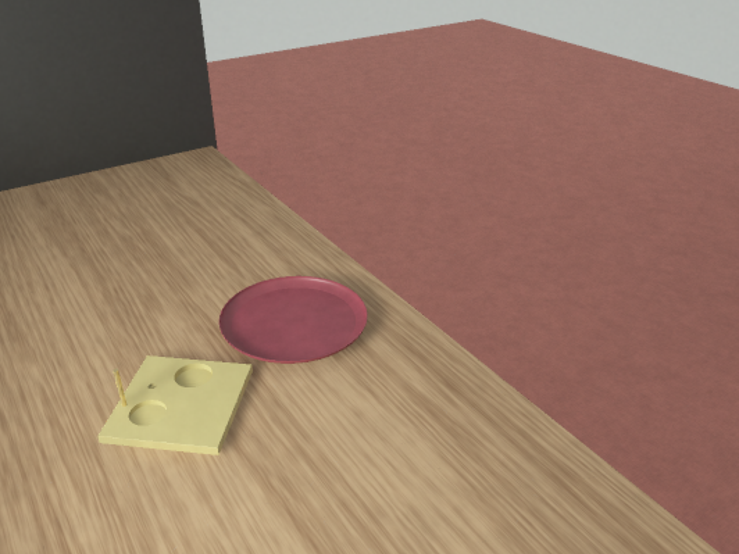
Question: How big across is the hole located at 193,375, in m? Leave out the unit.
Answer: 0.048

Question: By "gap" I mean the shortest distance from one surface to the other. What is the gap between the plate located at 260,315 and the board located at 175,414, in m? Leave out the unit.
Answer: 0.012

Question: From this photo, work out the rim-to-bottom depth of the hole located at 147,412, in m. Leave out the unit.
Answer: 0.007

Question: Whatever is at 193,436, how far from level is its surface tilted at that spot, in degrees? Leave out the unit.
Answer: 0

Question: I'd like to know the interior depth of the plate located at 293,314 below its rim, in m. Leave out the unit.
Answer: 0.011

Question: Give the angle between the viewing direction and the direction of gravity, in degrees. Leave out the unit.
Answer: 58

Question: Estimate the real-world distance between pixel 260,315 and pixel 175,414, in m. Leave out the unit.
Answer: 0.225

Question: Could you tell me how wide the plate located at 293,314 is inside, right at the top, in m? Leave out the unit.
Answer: 0.206

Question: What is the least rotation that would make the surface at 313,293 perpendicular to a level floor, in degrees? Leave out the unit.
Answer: 88

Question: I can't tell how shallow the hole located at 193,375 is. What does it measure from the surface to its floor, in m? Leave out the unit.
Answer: 0.008

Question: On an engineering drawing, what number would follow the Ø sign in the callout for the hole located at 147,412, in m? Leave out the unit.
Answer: 0.044

